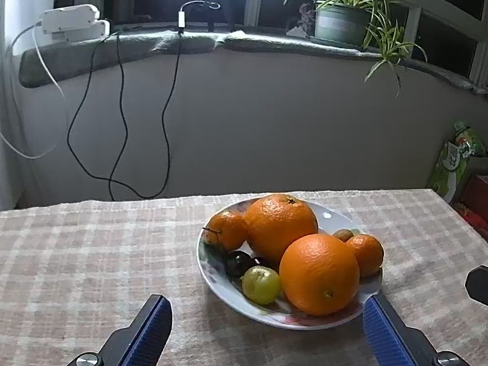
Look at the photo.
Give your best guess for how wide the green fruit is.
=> ~3.5 cm
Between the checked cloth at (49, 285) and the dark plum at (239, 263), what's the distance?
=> ~19.5 cm
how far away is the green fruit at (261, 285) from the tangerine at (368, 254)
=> ~9.7 cm
